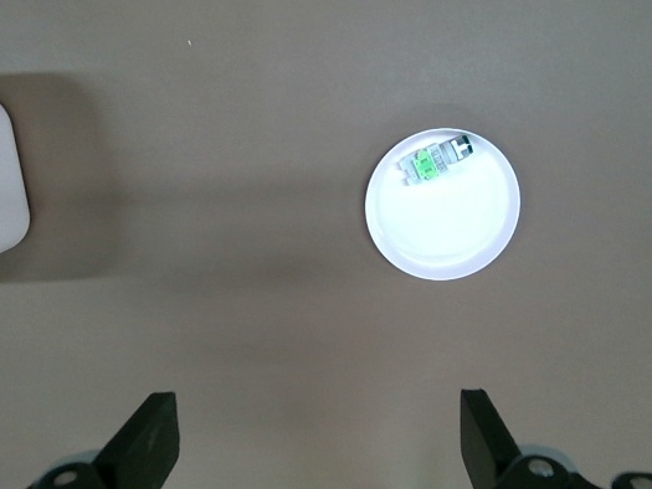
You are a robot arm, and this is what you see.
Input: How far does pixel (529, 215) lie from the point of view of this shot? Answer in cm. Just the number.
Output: 57.8
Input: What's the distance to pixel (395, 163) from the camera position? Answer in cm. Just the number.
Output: 56.8
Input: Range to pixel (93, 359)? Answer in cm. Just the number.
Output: 67.1
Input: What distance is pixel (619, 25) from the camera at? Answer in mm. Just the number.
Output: 517
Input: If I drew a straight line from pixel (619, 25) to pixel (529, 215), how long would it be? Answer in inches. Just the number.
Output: 9.3
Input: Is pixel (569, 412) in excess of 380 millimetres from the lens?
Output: yep
